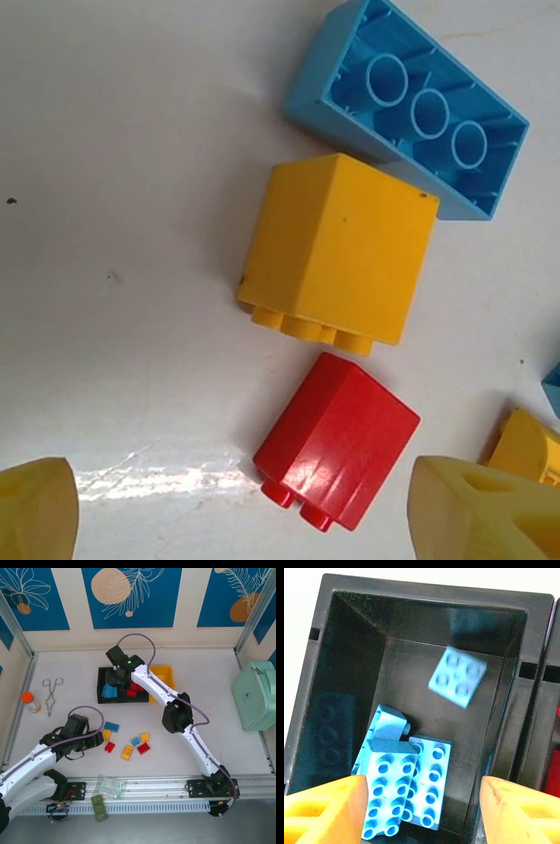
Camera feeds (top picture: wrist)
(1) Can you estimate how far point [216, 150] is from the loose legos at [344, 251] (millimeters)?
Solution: 44 millimeters
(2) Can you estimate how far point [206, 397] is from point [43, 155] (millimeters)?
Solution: 74 millimeters
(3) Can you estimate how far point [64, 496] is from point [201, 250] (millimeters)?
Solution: 74 millimeters
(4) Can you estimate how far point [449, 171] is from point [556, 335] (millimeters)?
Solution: 93 millimeters
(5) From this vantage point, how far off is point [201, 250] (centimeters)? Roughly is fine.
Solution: 15 centimeters
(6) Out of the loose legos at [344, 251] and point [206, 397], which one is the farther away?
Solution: point [206, 397]
